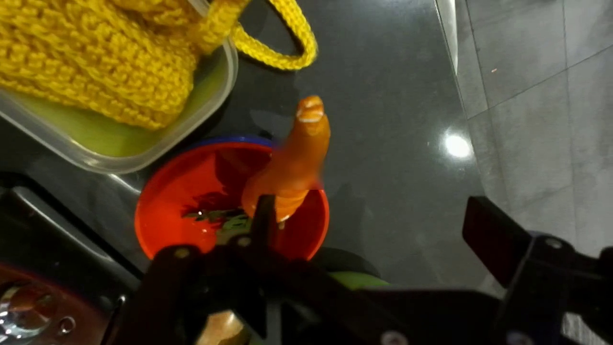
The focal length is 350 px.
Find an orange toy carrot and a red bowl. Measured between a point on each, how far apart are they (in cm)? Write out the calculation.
Orange toy carrot: pixel (286, 178), depth ≈ 19.5 cm
Red bowl: pixel (198, 182), depth ≈ 29.0 cm
Offset in the image plane ≈ 7.8 cm
Depth offset = 29.0 - 19.5 = 9.5 cm
Total distance = sqrt(offset in the image plane^2 + depth offset^2) = sqrt(7.8^2 + 9.5^2) = 12.3 cm
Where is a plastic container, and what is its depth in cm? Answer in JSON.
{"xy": [107, 146], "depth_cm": 21.3}
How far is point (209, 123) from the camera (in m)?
0.273
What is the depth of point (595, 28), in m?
1.273
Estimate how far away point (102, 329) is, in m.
0.282
